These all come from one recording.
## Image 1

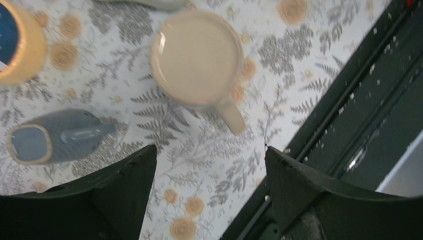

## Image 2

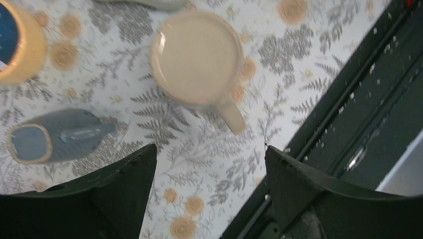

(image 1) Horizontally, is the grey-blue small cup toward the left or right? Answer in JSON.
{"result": "left"}
